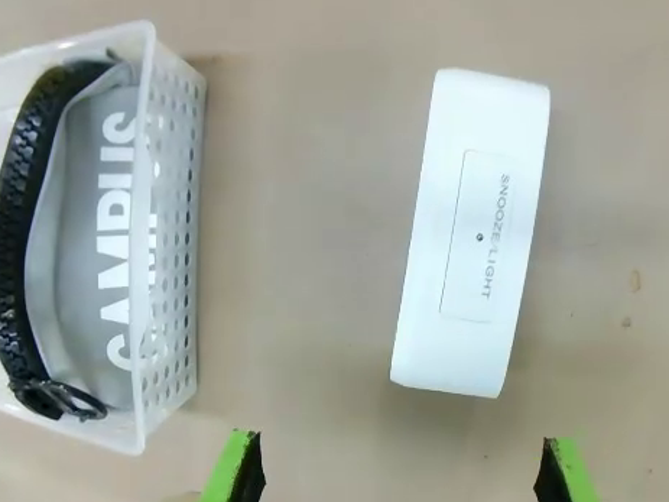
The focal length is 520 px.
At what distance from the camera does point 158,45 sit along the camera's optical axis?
0.23 meters

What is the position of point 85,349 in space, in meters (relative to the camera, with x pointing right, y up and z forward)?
(-0.134, -0.051, 0.256)

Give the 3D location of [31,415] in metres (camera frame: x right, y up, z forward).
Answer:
(-0.176, -0.091, 0.255)

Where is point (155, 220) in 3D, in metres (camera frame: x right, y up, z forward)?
(-0.092, 0.016, 0.258)

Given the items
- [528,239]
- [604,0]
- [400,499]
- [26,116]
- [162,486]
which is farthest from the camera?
[162,486]

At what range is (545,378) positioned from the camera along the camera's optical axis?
0.25m

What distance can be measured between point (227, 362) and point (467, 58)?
0.22m

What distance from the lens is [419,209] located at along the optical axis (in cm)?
20.0

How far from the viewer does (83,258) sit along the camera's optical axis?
0.862 feet

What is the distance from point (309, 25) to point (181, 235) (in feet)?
0.45

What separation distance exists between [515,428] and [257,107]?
0.750 feet

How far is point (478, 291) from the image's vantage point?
19.5 cm

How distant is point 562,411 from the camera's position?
25.1cm

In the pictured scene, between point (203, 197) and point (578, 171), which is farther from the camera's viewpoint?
point (203, 197)

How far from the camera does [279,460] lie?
296 mm

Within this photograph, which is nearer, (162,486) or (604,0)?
(604,0)

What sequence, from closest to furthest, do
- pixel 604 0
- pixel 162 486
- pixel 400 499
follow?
pixel 604 0 → pixel 400 499 → pixel 162 486

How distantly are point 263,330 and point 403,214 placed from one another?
0.10 metres

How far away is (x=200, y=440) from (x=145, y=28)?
242 millimetres

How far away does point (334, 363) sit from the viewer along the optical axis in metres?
0.28

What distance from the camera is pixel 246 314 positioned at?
0.30 m

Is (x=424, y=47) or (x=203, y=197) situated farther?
(x=203, y=197)

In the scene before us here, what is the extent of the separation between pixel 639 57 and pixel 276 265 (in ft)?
0.76
